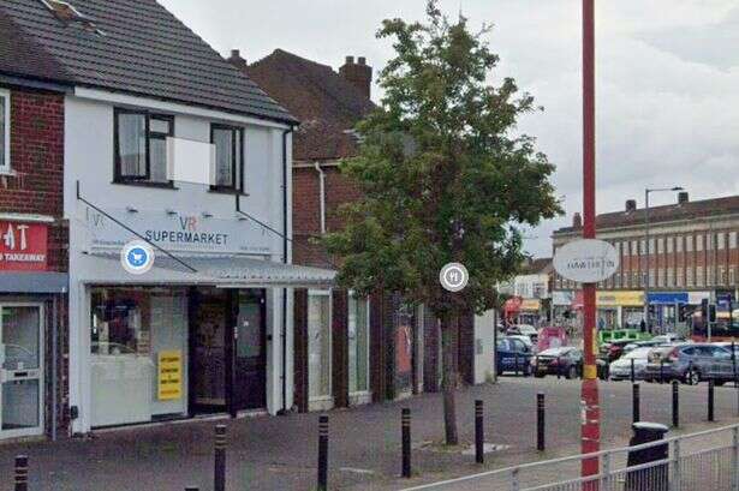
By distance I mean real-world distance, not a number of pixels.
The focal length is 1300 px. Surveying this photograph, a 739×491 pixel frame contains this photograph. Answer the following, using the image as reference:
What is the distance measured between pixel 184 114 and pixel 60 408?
5926mm

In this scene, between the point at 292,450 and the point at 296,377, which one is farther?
the point at 296,377

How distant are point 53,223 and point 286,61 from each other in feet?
109

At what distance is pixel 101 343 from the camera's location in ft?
72.8

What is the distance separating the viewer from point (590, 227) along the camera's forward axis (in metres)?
14.3

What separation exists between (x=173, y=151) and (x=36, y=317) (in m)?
4.27

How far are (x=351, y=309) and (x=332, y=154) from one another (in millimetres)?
4615

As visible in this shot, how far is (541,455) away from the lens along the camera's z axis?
19.9 metres

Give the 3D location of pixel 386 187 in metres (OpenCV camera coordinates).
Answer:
(0.27, -0.91, 20.55)

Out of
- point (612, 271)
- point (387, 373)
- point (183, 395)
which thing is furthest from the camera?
point (387, 373)

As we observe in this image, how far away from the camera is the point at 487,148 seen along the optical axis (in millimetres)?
20594

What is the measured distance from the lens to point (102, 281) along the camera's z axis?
69.6 ft

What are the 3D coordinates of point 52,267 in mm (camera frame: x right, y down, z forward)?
(-5100, 348, 20938)

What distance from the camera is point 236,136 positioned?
82.4 ft

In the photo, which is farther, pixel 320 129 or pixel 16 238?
pixel 320 129

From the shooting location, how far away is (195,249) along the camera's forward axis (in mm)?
23781

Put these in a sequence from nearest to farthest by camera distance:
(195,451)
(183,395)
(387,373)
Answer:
(195,451) < (183,395) < (387,373)

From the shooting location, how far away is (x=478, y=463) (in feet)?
61.1

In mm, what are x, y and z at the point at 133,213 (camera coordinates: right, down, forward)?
(-4069, -561, 22500)

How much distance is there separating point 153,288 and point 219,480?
30.7 ft

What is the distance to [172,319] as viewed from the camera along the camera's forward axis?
78.0 ft

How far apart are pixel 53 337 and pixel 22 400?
1093 mm

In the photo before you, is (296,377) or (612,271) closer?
(612,271)
